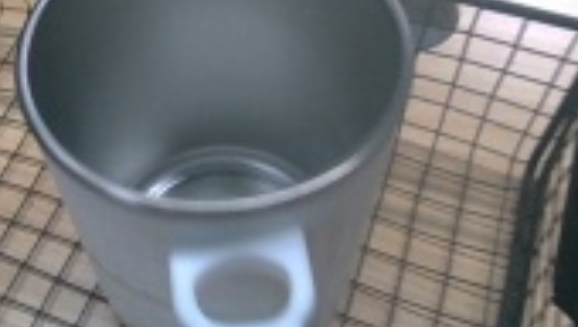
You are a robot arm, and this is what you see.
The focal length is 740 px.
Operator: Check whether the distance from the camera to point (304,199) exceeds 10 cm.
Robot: yes
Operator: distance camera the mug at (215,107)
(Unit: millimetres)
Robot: 233 mm
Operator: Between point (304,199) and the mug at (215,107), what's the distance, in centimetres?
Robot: 10.0 cm
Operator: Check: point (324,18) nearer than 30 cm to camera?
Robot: yes
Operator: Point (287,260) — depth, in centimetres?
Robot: 14.4 cm
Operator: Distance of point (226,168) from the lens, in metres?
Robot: 0.252 m
